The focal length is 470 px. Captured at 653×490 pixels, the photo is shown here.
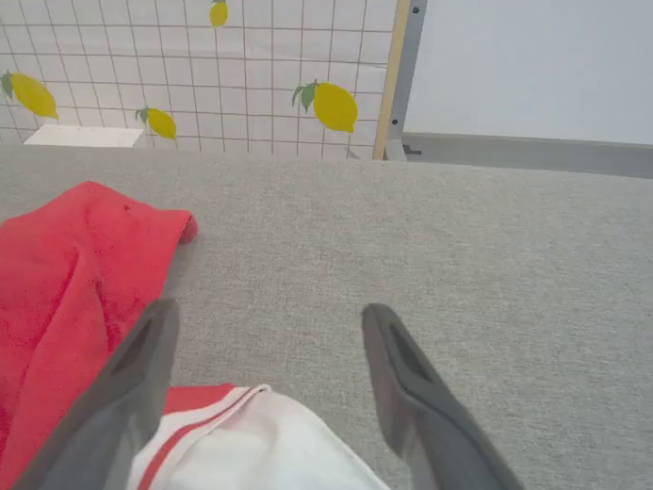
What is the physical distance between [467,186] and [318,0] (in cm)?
52.7

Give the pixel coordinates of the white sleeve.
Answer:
(262, 489)

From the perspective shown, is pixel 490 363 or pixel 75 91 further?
pixel 75 91

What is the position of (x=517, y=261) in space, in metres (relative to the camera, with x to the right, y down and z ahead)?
(0.116, 0.011, 0.305)

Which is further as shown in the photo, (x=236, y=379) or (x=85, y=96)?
(x=85, y=96)

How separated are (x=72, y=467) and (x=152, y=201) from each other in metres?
0.285

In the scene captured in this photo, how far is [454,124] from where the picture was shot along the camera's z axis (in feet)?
3.584

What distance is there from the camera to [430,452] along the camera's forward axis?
0.075 m

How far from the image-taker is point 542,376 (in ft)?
0.775

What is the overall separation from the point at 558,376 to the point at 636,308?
82 millimetres

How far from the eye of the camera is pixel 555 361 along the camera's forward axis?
24.5 centimetres

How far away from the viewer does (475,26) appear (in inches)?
37.99

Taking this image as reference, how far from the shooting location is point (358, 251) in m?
0.297

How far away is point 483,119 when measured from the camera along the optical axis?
3.556 feet

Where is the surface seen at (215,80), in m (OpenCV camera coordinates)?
(-0.201, -0.300, 0.842)

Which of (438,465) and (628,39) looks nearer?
(438,465)

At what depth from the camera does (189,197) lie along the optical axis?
0.332 meters

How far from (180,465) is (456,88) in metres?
1.017
